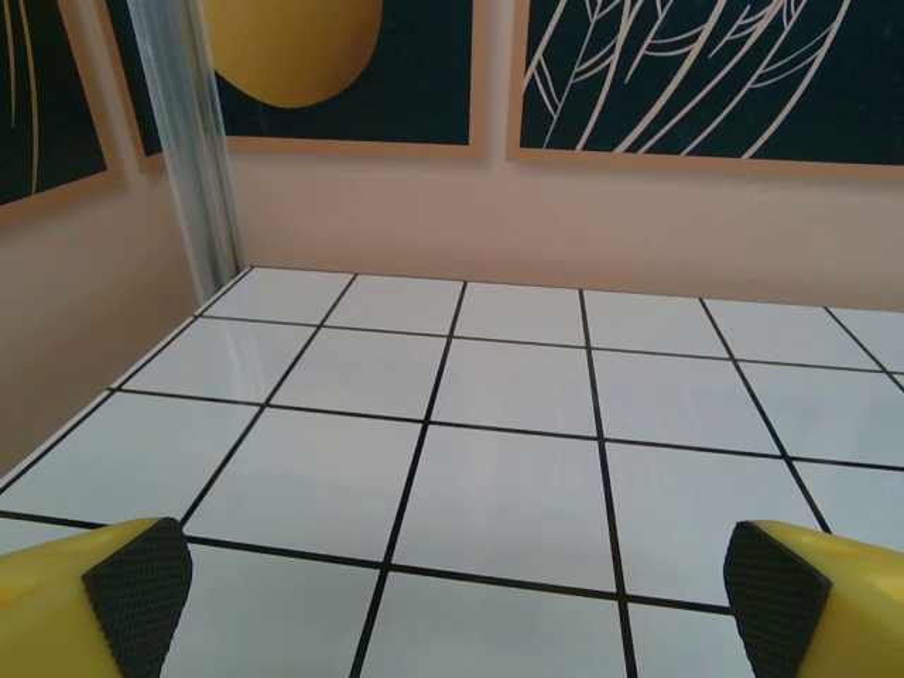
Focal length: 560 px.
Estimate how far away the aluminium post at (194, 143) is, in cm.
46.4
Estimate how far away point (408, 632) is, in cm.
21.5
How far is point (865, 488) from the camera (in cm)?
28.3
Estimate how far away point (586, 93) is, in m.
0.425
